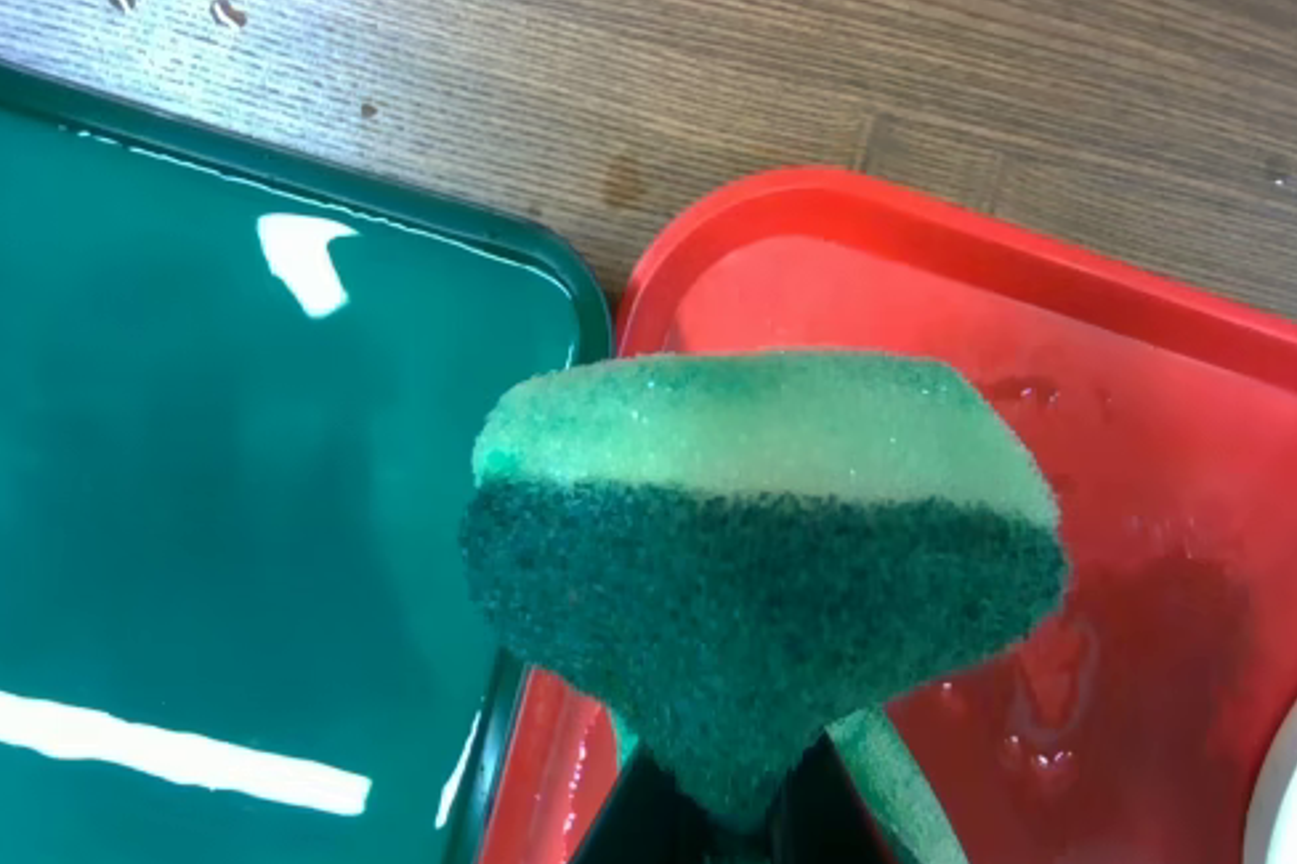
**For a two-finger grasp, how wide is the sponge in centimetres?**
Looks like 4.3 centimetres.

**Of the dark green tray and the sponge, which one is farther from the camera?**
That would be the dark green tray.

